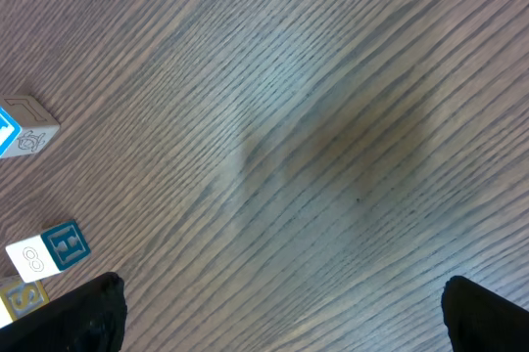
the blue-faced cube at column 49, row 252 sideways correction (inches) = left by 6.7
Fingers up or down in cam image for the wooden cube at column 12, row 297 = down
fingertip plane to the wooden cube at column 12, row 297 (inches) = 4.1
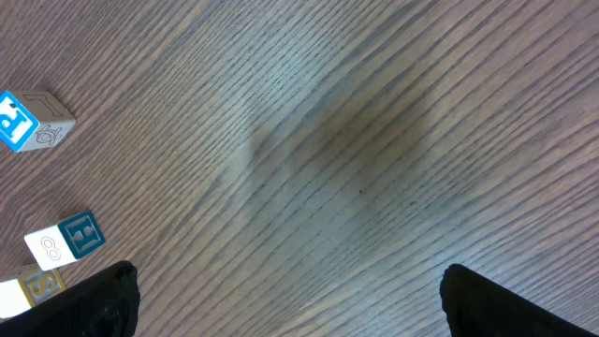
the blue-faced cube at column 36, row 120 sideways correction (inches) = left by 7.0
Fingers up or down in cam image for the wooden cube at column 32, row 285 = down
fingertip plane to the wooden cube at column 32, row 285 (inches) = 4.2
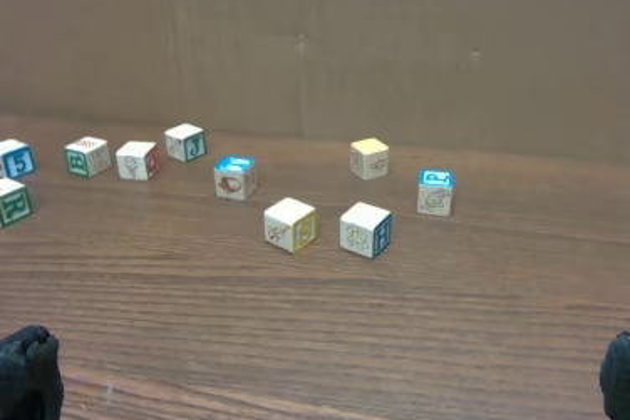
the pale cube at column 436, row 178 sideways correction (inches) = right by 3.2
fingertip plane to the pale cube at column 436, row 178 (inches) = 14.7
